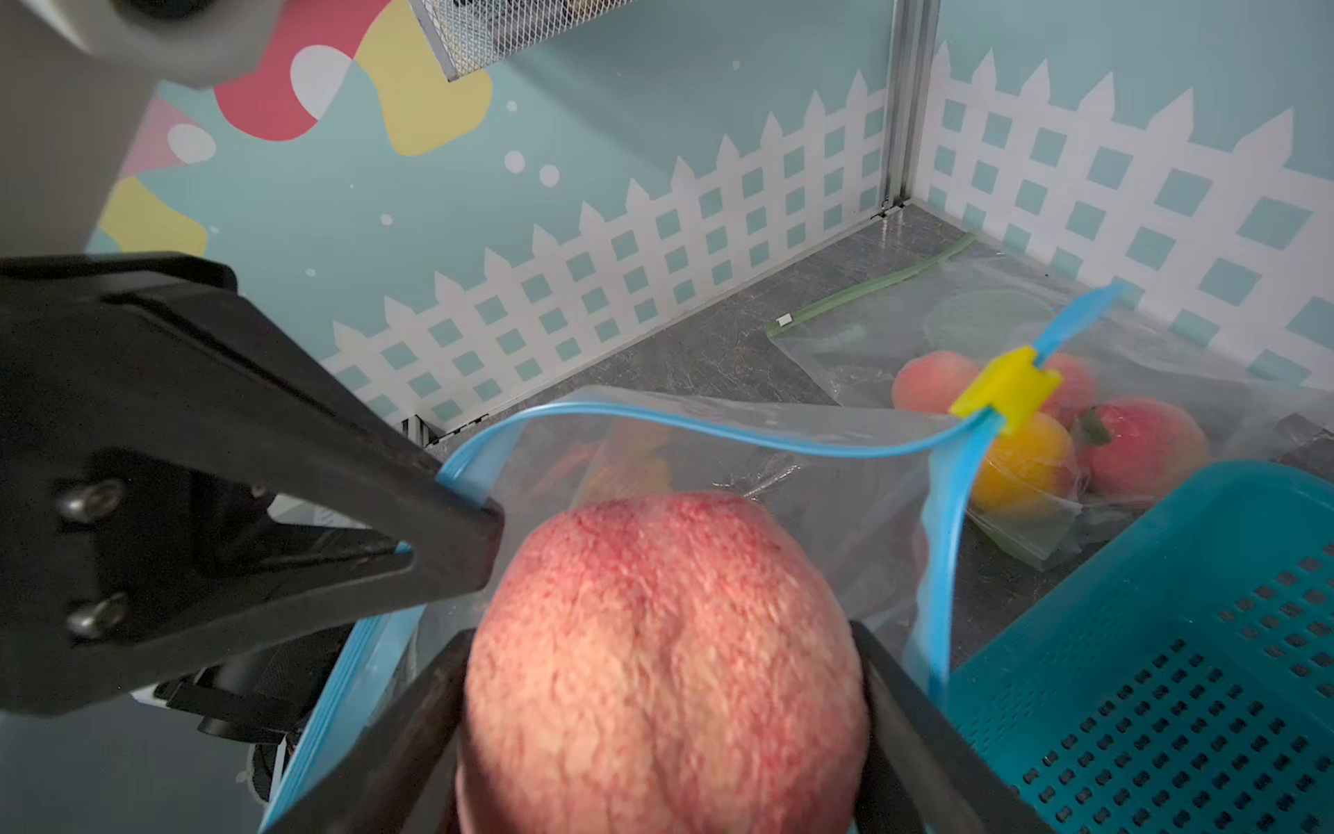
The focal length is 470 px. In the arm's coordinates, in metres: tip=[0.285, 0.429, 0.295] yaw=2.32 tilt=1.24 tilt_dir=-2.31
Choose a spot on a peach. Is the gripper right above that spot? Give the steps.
Peach: pixel (669, 705)
Spot straight below the gripper: (660, 670)
Gap right in the picture ~ 0.008 m
Gap up in the picture ~ -0.013 m
Picture right, in the arm's axes = (cos(yaw), sin(yaw)) = (cos(2.32), sin(2.32)) = (-0.681, 0.732)
Picture up, in the arm's axes = (-sin(yaw), cos(yaw)) = (-0.732, -0.681)
Move = gap right * picture right + gap up * picture up = 0.008 * (-0.681, 0.732) + (-0.013) * (-0.732, -0.681) = (0.004, 0.015) m
Target = tip + move = (0.285, 0.429) + (0.004, 0.015) = (0.289, 0.444) m
Length of the move = sqrt(0.004**2 + 0.015**2) = 0.016 m
Lined up (within 0.02 m)? 0.016 < 0.02, so yes
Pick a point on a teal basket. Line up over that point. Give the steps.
Teal basket: pixel (1146, 705)
Spot straight below the gripper: (660, 670)
Gap right in the picture ~ 0.230 m
Gap up in the picture ~ 0.045 m (measured parallel to the ground, though from here the point appears below the landing spot)
Picture right, in the arm's axes = (cos(yaw), sin(yaw)) = (cos(2.32), sin(2.32)) = (-0.681, 0.732)
Picture up, in the arm's axes = (-sin(yaw), cos(yaw)) = (-0.732, -0.681)
Move = gap right * picture right + gap up * picture up = 0.230 * (-0.681, 0.732) + 0.045 * (-0.732, -0.681) = (-0.190, 0.138) m
Target = tip + move = (0.285, 0.429) + (-0.190, 0.138) = (0.095, 0.567) m
Length of the move = sqrt((-0.190)**2 + 0.138**2) = 0.235 m
Lined up before the move (within 0.02 m)? 0.235 >= 0.02, so no
